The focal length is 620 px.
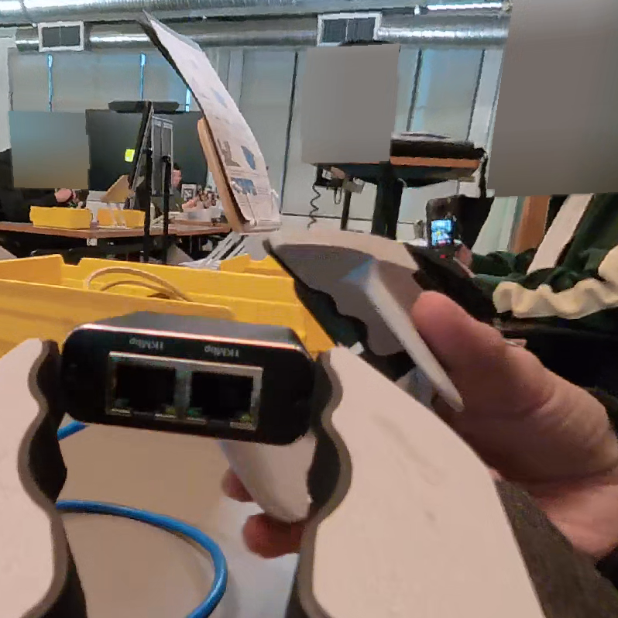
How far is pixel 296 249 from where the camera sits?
17.5cm

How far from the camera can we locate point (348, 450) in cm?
9.6

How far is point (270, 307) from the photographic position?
59.2 cm

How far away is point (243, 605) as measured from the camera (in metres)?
0.262

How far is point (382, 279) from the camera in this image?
19.4 centimetres

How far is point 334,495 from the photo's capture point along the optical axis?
0.294 ft
